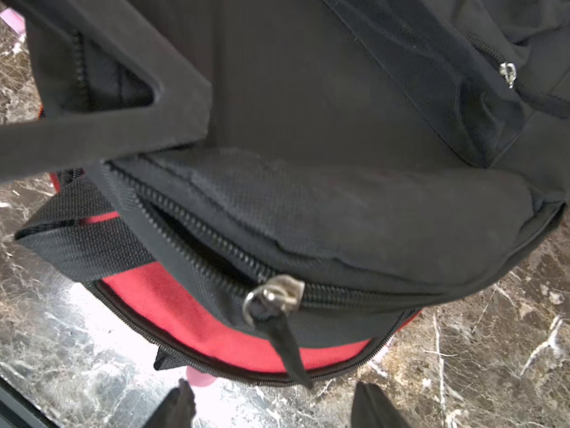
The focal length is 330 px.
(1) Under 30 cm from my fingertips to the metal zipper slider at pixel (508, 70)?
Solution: Yes.
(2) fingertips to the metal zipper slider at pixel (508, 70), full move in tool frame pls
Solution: 14.2 cm right, 7.1 cm up, 15.7 cm forward.
